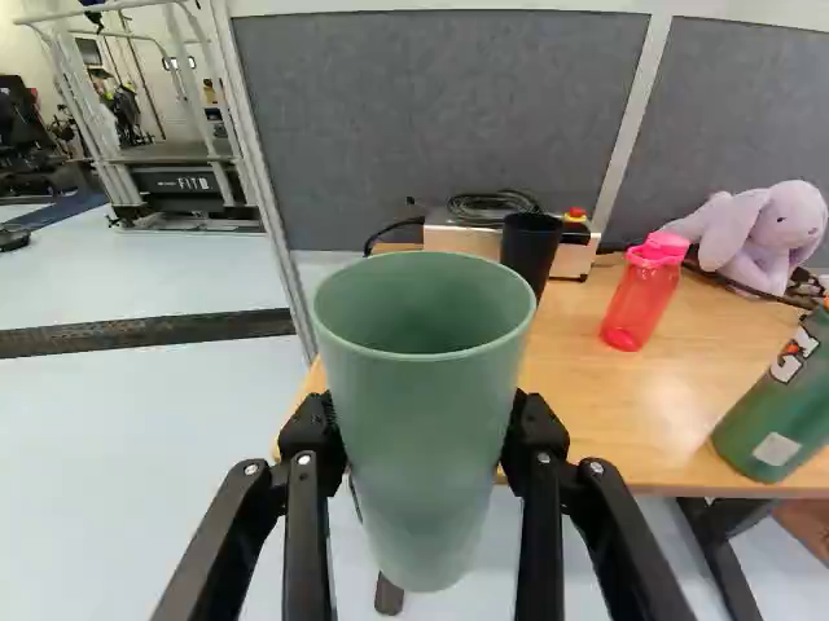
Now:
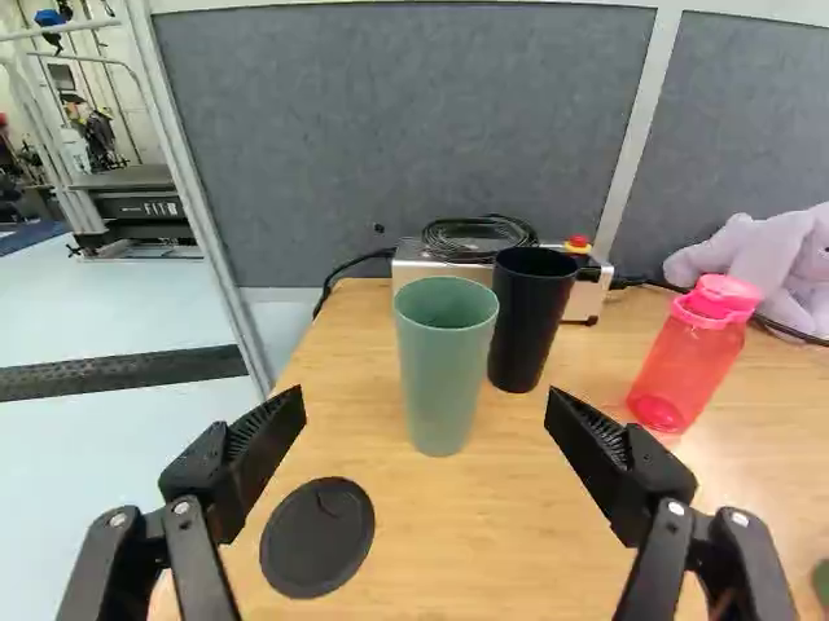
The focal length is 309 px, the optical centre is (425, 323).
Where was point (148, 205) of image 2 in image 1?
[182, 179]
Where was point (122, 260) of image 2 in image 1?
[158, 232]
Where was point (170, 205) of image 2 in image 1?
[202, 180]
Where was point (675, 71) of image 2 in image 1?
[665, 67]
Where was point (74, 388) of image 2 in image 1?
[130, 343]
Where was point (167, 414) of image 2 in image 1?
[216, 365]
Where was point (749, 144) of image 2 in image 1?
[731, 130]
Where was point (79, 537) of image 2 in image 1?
[151, 459]
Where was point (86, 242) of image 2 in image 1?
[124, 214]
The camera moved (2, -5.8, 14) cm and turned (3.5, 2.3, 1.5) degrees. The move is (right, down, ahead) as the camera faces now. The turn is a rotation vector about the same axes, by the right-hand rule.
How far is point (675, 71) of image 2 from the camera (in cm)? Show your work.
In image 1: (665, 67)
Lens distortion: too large to triangulate
Depth by eye ≈ 50.4 cm
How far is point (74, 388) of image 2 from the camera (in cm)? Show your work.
In image 1: (130, 343)
Lens distortion: too large to triangulate
Depth by eye ≈ 132.5 cm
